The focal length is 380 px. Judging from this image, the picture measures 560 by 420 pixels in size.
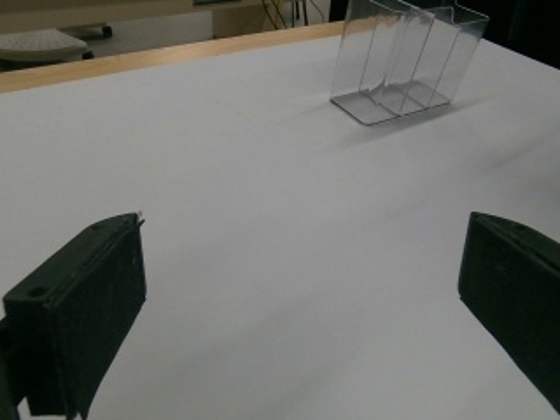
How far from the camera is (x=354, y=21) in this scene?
327 mm

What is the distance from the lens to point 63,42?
1.60m

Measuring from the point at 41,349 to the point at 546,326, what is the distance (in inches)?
3.55

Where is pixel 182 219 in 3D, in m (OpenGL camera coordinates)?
(-0.065, -0.006, -0.250)

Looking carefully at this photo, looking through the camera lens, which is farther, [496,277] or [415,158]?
[415,158]

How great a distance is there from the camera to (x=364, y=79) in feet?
1.13

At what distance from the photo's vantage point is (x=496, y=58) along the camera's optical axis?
1.706ft

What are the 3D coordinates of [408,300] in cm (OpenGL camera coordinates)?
(7.4, -5.2, -22.2)

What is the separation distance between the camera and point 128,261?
83mm

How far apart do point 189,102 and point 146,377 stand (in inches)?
10.35

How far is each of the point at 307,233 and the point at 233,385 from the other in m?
0.11

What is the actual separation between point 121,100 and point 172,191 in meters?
0.14

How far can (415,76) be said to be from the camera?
34.7cm

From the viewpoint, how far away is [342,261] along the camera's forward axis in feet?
0.78

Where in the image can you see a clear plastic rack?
(406, 60)

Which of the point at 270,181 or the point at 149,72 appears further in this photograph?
the point at 149,72

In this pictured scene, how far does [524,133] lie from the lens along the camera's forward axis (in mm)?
377

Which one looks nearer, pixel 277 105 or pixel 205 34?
pixel 277 105
